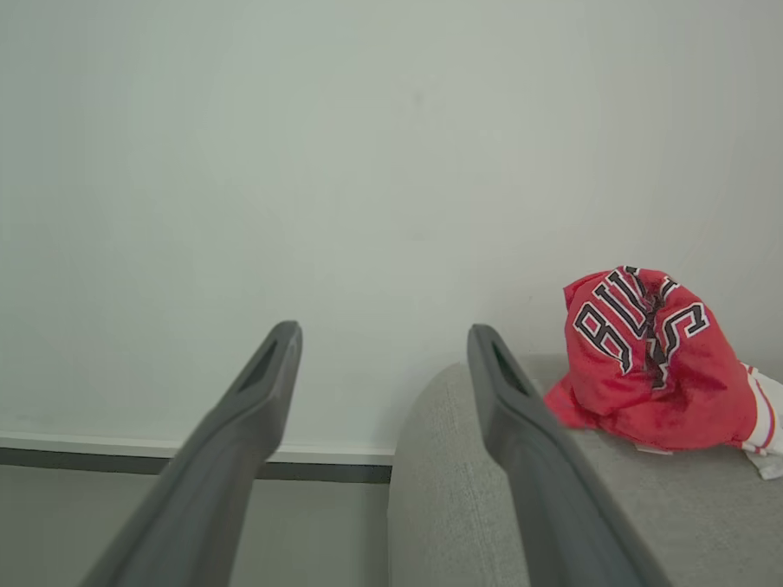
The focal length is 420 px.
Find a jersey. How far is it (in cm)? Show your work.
Pixel: (650, 362)
Opposite edges: (663, 454), (700, 299)
Span in pixels = sqrt((700 - 663)^2 + (454 - 299)^2) = 159 px
Real span ≈ 12.1 cm
Distance from the camera = focal length * real span / span in pixels = 420 * 12.1 / 159 = 32.0 cm
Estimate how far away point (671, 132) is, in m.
0.500
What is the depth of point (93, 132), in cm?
48.4
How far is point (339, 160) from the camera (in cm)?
50.8
